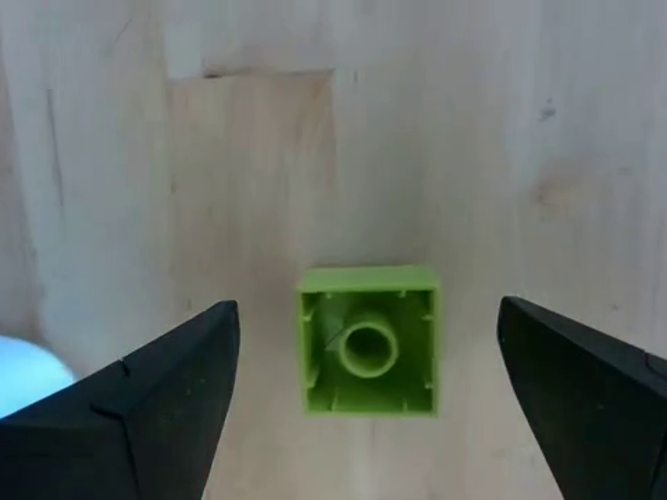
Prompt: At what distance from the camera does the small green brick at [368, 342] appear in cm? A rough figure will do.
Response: 11

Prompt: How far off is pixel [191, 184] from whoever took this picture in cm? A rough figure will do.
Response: 12

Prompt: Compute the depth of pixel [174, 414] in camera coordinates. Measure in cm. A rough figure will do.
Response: 7

